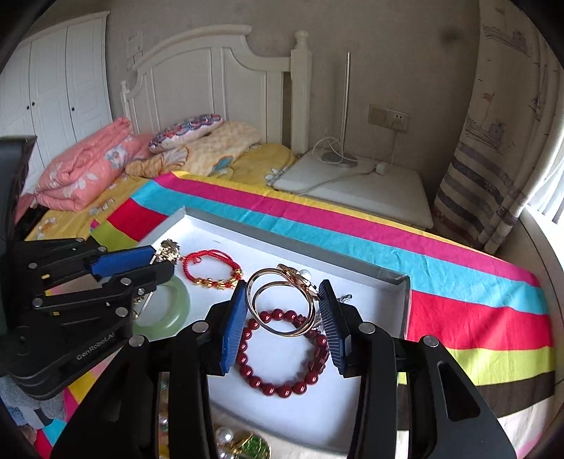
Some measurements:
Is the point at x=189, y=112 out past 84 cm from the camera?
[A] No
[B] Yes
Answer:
B
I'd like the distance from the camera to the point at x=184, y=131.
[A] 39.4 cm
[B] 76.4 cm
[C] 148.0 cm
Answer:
B
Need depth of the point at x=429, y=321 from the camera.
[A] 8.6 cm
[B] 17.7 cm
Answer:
B
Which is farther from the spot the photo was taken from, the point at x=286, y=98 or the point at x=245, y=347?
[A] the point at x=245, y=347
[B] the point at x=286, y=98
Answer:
B
